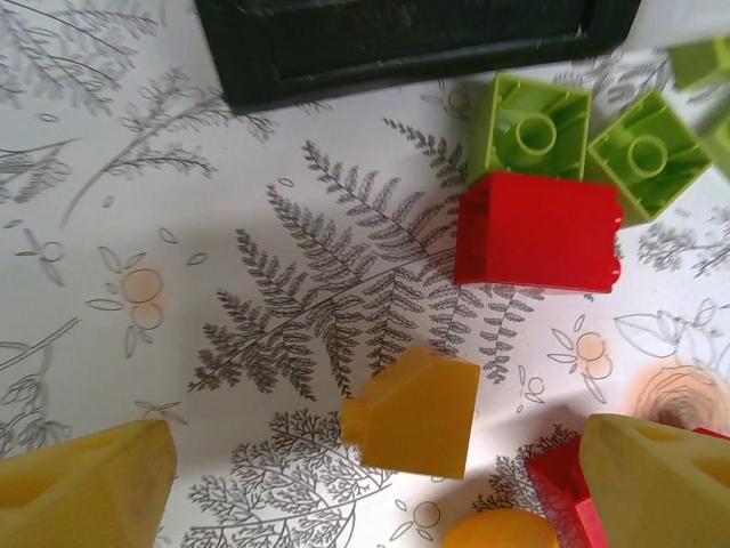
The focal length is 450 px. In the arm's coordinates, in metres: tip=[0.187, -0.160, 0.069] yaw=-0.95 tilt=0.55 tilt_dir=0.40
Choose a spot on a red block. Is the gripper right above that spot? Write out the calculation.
Red block: at (536, 234)
Spot straight below the gripper: (363, 409)
Gap right in the image: about 0.050 m
Gap up in the image: about 0.047 m
Image right, in the arm's axes = (cos(yaw), sin(yaw)) = (cos(-0.95), sin(-0.95)) = (0.582, -0.813)
Image up, in the arm's axes = (-sin(yaw), cos(yaw)) = (0.813, 0.582)
Move = gap right * image right + gap up * image up = 0.050 * (0.582, -0.813) + 0.047 * (0.813, 0.582) = (0.067, -0.013) m
New position = tip + move = (0.187, -0.160) + (0.067, -0.013) = (0.254, -0.173) m
Distance to move = sqrt(0.067^2 + (-0.013)^2) = 0.068 m
Lined up (within 0.02 m)? 0.068 >= 0.02, so no
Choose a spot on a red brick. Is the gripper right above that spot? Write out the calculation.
Red brick: at (558, 492)
Spot straight below the gripper: (363, 409)
Gap right in the image: about 0.060 m
Gap up in the image: about -0.029 m
Image right, in the arm's axes = (cos(yaw), sin(yaw)) = (cos(-0.95), sin(-0.95)) = (0.582, -0.813)
Image up, in the arm's axes = (-sin(yaw), cos(yaw)) = (0.813, 0.582)
Move = gap right * image right + gap up * image up = 0.060 * (0.582, -0.813) + (-0.029) * (0.813, 0.582) = (0.011, -0.066) m
New position = tip + move = (0.187, -0.160) + (0.011, -0.066) = (0.198, -0.226) m
Distance to move = sqrt(0.011^2 + (-0.066)^2) = 0.067 m
Lined up (within 0.02 m)? 0.067 >= 0.02, so no
